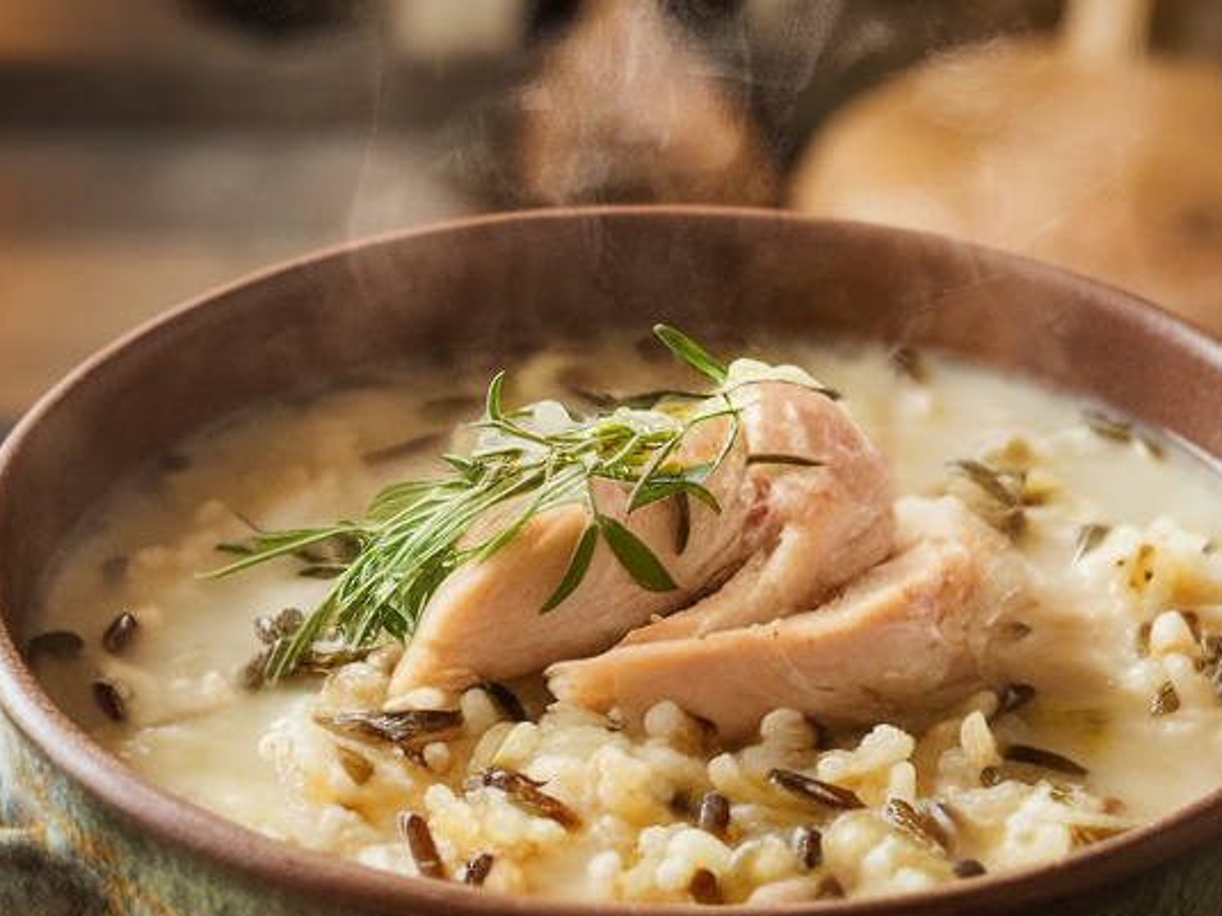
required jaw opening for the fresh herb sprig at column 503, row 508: 3.0 cm
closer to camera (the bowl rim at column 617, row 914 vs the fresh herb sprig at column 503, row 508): The bowl rim
